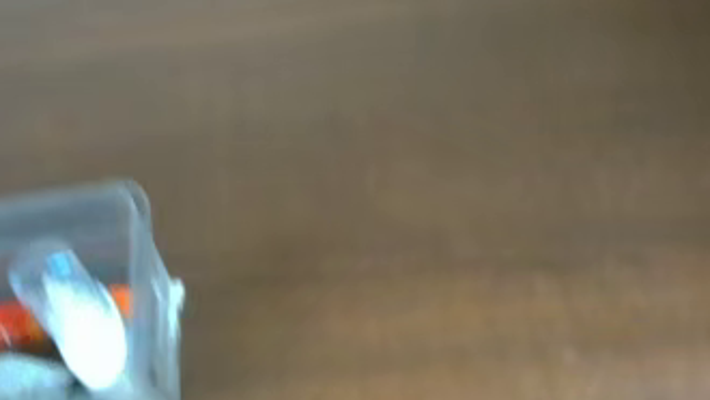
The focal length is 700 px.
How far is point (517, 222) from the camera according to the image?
47.5cm

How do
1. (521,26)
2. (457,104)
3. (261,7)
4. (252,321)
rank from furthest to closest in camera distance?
1. (261,7)
2. (521,26)
3. (457,104)
4. (252,321)

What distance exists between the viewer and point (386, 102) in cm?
55.8

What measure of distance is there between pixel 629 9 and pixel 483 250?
28.1 cm

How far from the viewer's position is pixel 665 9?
23.31 inches

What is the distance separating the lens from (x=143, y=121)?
57.6cm

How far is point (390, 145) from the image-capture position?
0.53 m

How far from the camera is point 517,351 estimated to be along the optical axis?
417 mm

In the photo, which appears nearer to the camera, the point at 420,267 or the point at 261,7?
the point at 420,267

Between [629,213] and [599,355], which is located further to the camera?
[629,213]

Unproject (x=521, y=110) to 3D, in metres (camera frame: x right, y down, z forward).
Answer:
(0.129, -0.068, 0.538)

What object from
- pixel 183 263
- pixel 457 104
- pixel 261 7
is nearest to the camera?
pixel 183 263

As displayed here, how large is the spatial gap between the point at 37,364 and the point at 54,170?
0.20m

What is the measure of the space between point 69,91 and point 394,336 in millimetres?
368

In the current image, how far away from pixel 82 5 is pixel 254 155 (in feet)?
0.92

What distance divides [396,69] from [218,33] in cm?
17.1

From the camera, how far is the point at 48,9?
684 mm

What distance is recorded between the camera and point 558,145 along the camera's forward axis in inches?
20.18

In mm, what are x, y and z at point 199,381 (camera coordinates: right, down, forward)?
(-96, 112, 428)

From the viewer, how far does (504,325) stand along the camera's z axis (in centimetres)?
42.9

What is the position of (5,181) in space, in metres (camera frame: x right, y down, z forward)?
(-0.273, -0.014, 0.549)

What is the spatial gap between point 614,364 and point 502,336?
67 mm

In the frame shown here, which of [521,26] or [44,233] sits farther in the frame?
[521,26]
